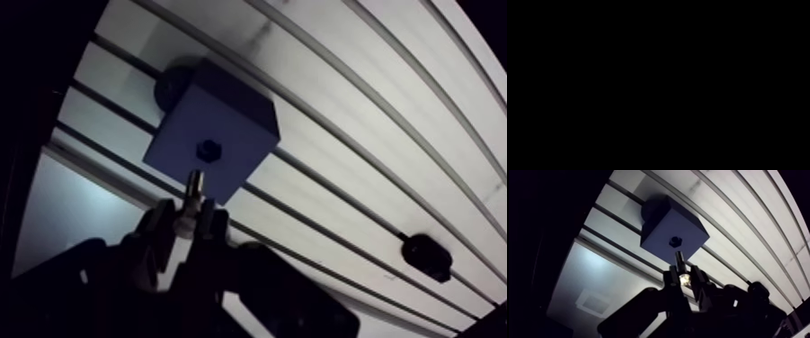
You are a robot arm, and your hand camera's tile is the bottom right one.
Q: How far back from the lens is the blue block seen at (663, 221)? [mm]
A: 229 mm from the camera.
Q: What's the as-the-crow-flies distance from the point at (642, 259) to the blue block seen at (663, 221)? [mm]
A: Straight line: 146 mm.
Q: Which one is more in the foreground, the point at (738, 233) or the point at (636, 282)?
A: Going with the point at (738, 233).
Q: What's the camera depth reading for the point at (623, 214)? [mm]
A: Roughly 296 mm from the viewpoint.
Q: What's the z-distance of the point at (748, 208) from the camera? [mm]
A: The camera is 287 mm from the point at (748, 208).
